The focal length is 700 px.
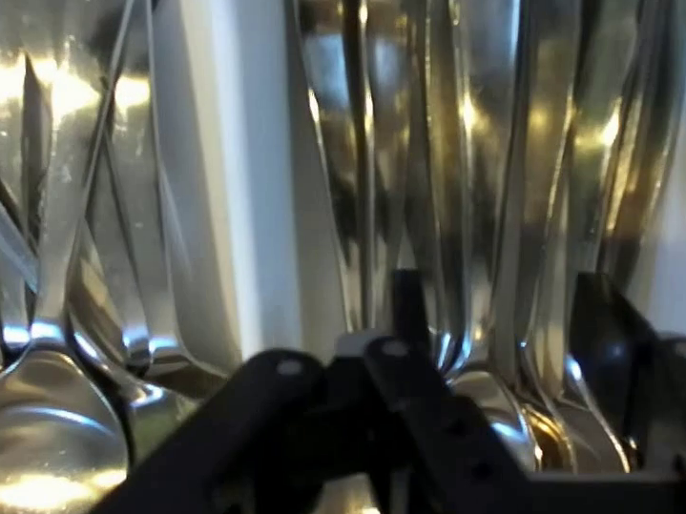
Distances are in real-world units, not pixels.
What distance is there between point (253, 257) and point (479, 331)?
0.072 m

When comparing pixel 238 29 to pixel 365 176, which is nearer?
pixel 238 29

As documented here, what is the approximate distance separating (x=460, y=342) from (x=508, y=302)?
0.71 inches

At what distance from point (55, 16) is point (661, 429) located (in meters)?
0.166

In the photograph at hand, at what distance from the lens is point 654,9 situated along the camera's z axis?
16.9 cm

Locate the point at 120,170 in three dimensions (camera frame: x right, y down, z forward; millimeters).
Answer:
(-59, -23, 188)

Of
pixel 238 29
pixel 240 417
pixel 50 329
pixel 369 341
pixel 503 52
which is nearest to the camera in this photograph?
pixel 240 417

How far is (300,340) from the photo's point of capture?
0.207 meters

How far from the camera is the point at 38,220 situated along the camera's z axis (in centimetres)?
19.6

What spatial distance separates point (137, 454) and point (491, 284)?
0.385ft

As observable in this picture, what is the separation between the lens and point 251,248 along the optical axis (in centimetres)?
16.8

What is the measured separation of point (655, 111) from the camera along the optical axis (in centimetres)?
17.8

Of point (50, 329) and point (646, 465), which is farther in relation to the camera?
point (50, 329)

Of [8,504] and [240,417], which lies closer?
[240,417]

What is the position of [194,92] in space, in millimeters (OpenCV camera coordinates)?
(-41, -45, 193)

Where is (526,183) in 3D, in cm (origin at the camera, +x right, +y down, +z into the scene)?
(4.9, -2.0, 18.6)

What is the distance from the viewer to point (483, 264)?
0.637 feet

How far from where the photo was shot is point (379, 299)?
0.665ft

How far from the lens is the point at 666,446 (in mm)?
107

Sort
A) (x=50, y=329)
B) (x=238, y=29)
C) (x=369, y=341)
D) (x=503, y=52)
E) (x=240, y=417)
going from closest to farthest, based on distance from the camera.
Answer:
(x=240, y=417) → (x=369, y=341) → (x=238, y=29) → (x=503, y=52) → (x=50, y=329)

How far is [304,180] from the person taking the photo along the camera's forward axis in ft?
0.632

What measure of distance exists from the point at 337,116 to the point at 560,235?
0.069 meters

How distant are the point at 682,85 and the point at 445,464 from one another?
13.2 centimetres
